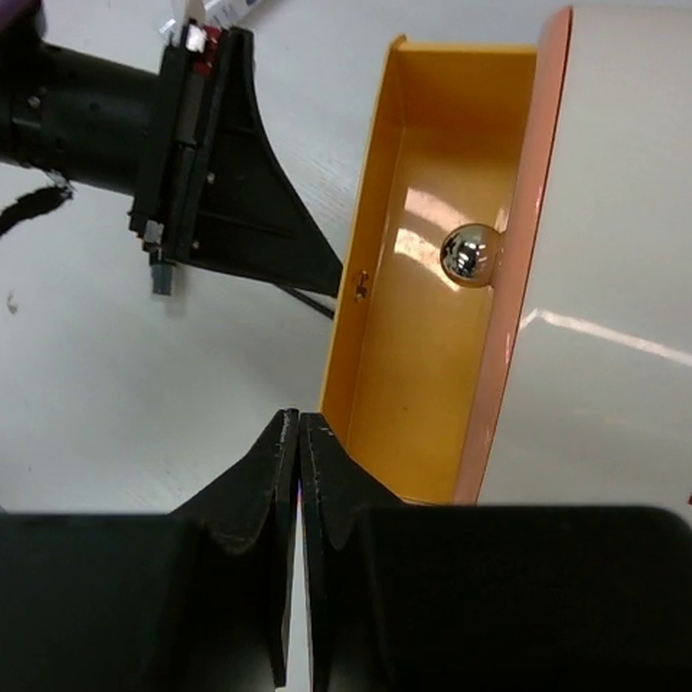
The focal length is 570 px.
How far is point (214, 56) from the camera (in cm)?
22.7
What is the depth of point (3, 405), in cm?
49.9
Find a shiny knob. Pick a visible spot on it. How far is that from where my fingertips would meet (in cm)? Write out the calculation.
Where the fingertips would meet: pixel (297, 423), depth ≈ 14.9 cm
Shiny knob: pixel (470, 248), depth ≈ 29.7 cm
Ahead = object depth - fingertip depth = 29.7 - 14.9 = 14.8 cm
Right of the fingertips ≈ 9.1 cm
Down from the fingertips ≈ -7.1 cm
Straight-line distance = √(ahead² + right² + down²) = √(14.8² + 9.1² + (-7.1)²) = 18.8 cm
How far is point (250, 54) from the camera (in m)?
0.231
